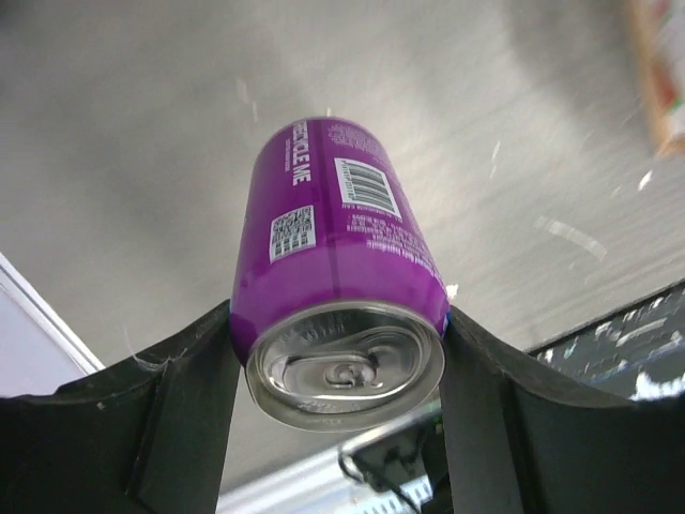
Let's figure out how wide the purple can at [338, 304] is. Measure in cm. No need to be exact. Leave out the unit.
6
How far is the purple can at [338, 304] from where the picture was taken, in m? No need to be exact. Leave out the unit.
0.10
